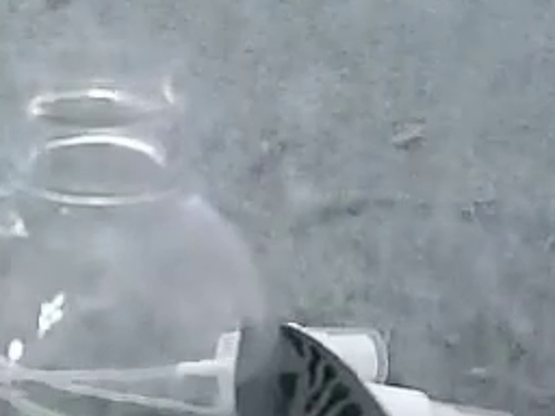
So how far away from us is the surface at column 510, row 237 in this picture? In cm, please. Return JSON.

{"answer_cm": 32}

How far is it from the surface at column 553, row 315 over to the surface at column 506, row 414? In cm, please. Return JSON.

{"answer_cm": 4}

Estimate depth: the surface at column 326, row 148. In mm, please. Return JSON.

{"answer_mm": 326}

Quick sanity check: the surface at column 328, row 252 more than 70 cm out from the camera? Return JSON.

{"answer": false}

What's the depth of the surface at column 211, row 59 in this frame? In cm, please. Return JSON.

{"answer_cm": 34}

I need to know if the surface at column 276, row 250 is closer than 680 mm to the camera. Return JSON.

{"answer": true}

